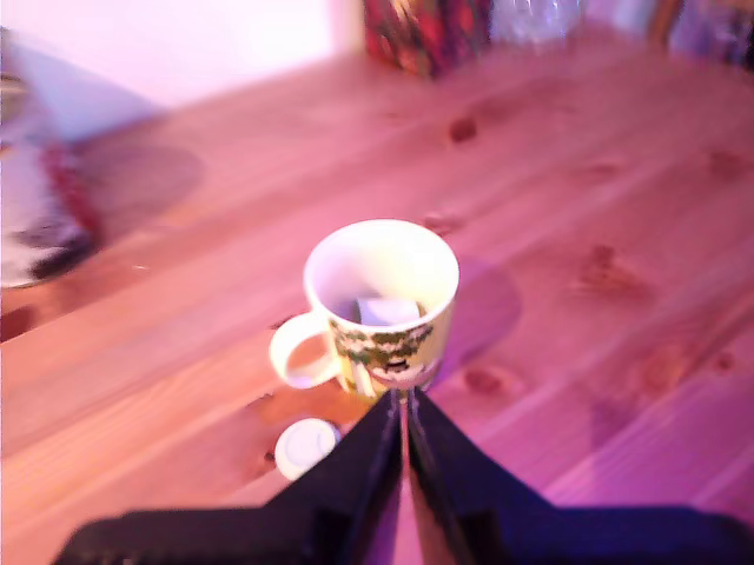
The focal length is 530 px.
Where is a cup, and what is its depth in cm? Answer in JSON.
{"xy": [372, 258], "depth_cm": 31.5}
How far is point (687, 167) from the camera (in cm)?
46.1
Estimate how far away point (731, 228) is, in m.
0.407
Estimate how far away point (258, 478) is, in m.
0.287
